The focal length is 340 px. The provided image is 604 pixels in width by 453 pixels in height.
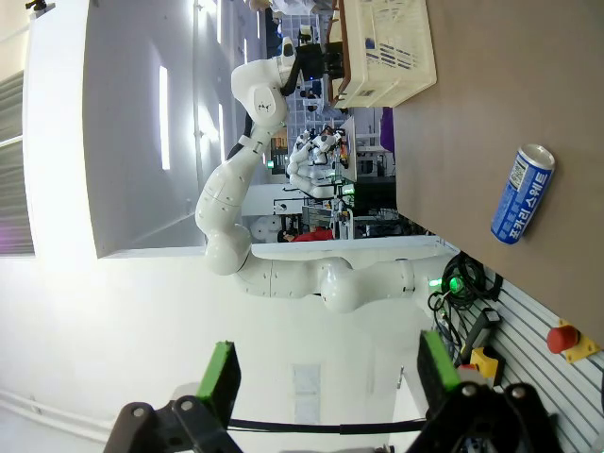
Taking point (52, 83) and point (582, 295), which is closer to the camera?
point (582, 295)

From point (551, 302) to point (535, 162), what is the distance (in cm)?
17.8

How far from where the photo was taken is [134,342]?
191.1 centimetres

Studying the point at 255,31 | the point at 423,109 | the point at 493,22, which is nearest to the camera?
the point at 493,22

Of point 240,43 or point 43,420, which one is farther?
point 240,43

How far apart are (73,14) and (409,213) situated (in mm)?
2385

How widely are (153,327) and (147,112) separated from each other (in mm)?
1745

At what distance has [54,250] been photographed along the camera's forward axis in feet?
6.015

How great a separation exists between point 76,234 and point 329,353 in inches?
68.08

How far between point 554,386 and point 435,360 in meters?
0.564

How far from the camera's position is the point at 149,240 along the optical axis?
2.559m

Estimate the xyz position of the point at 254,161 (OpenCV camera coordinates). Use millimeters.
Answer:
(-129, -195, 883)

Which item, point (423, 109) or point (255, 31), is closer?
point (423, 109)

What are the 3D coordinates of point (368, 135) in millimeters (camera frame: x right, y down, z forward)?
(845, -1289, 4213)

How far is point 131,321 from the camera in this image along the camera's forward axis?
1.886m

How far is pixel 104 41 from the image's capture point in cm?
181.3

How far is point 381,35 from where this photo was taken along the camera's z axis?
0.633 m

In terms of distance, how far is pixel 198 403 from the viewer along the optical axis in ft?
0.304

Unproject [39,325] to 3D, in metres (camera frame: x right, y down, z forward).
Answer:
(-1.967, 0.670, 1.931)

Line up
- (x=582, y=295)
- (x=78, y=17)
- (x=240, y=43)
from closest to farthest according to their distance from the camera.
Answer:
(x=582, y=295), (x=78, y=17), (x=240, y=43)

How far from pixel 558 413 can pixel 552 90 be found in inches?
20.54

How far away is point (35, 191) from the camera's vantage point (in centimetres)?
175.9

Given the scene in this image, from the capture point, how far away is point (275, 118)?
790 millimetres
